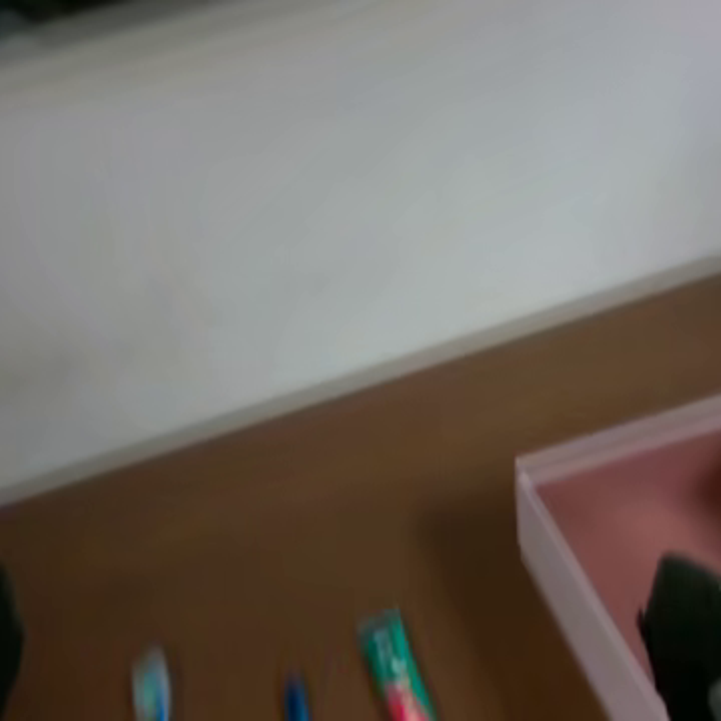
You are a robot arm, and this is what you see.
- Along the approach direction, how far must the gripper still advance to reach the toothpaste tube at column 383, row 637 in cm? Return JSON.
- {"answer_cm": 26.1}
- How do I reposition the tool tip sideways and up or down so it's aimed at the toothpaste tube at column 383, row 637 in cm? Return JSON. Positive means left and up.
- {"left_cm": -3.3, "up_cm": -31.0}
